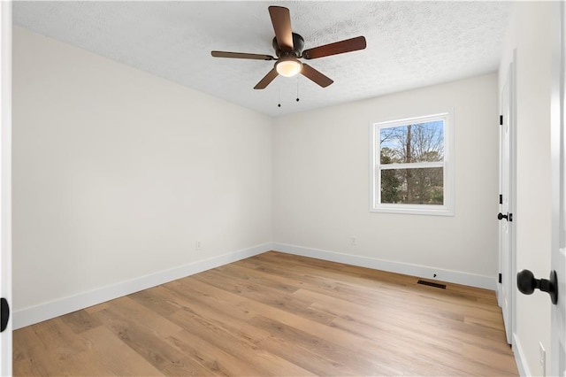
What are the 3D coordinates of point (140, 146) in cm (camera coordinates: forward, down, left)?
(312, -50, 171)

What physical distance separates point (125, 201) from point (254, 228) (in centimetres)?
223

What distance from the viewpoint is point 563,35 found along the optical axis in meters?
0.60

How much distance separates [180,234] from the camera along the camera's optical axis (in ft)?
11.6

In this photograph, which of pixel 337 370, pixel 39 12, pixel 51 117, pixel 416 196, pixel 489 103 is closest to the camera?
pixel 337 370

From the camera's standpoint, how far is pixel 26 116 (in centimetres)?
231

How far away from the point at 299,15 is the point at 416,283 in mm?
3259

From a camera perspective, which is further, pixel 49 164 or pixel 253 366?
pixel 49 164

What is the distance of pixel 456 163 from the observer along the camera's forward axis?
332 cm

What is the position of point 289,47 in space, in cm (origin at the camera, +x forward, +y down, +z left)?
(215, -116, -5)

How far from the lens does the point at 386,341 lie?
208cm

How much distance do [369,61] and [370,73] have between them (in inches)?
11.5

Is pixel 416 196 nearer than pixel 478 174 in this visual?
No

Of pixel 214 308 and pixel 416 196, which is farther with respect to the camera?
pixel 416 196

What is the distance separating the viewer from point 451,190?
337cm

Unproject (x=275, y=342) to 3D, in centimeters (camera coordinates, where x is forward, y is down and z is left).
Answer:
(205, 122, 6)

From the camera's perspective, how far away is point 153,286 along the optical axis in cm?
319

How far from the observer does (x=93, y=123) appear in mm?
2736

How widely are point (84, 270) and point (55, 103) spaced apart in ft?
5.41

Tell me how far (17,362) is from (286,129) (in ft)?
14.2

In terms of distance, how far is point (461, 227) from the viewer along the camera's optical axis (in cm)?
329

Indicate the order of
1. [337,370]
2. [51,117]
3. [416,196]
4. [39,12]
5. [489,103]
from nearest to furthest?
[337,370] < [39,12] < [51,117] < [489,103] < [416,196]

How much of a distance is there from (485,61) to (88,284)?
477 cm
